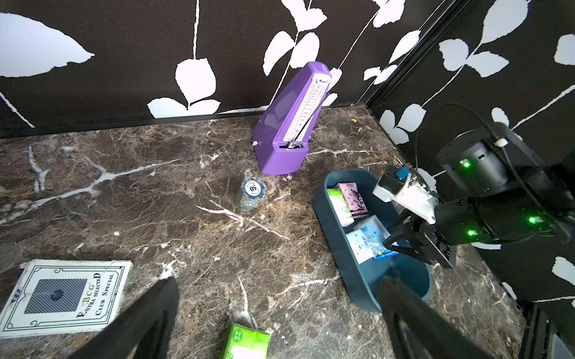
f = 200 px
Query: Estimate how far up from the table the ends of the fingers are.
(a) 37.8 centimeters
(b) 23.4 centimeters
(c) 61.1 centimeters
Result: b
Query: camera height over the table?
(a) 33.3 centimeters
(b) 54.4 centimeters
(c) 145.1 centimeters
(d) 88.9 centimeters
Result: a
